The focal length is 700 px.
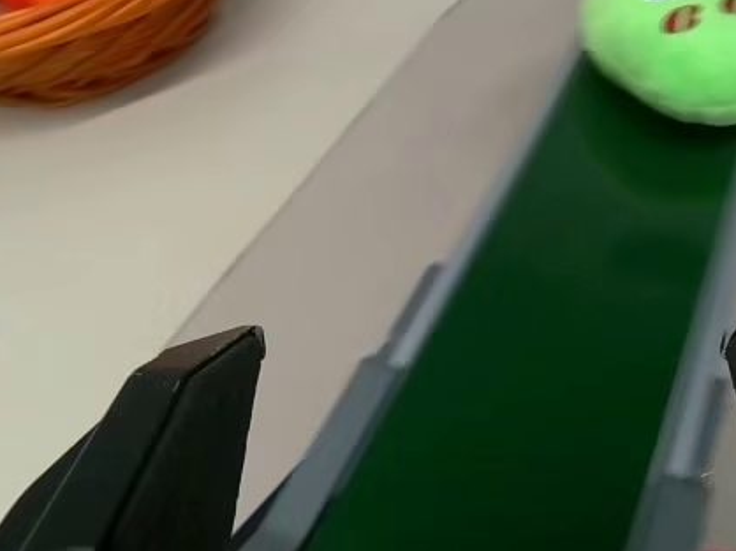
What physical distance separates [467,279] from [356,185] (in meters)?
0.149

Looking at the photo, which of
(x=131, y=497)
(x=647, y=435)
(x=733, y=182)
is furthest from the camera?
(x=733, y=182)

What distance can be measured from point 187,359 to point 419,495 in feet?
0.378

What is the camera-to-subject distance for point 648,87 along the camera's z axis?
0.262 metres

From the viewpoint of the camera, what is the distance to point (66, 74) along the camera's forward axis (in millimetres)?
394

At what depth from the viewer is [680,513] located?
6.72 inches

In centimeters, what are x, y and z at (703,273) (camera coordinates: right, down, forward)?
(11.0, -0.1, 21.8)

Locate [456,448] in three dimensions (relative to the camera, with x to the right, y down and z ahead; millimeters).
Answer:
(25, 48, 189)

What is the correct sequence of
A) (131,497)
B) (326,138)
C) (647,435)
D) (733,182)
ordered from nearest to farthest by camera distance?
(131,497)
(647,435)
(733,182)
(326,138)

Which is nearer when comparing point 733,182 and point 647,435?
point 647,435

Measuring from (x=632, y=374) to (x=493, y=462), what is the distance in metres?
0.050

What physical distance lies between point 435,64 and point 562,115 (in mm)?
163

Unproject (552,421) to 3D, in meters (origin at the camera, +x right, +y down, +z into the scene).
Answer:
(0.052, 0.041, 0.190)

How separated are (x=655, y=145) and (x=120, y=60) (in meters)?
0.295

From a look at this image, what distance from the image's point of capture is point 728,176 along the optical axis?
243 mm

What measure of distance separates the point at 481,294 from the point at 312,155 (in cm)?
18.7

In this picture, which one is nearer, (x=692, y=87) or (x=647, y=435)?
(x=647, y=435)

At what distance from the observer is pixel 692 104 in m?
0.252

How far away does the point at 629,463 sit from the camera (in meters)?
0.180

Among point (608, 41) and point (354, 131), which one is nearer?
point (608, 41)

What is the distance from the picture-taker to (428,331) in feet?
0.719

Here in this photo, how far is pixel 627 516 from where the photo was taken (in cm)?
17.1

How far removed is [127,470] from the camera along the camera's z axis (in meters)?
0.065
